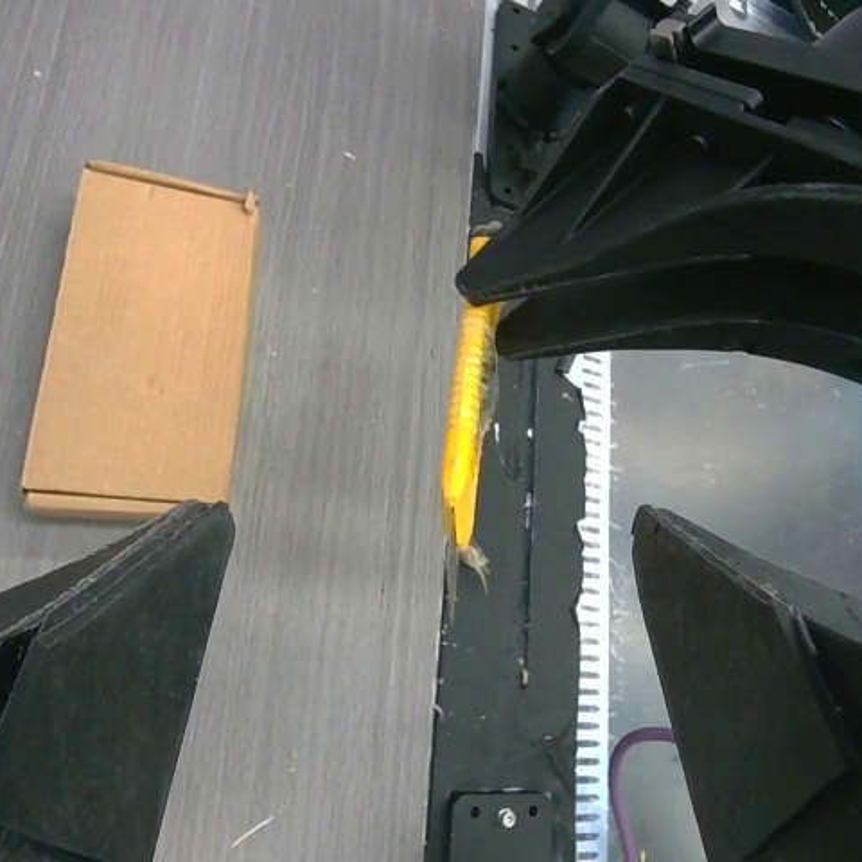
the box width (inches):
3.7
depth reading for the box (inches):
13.9
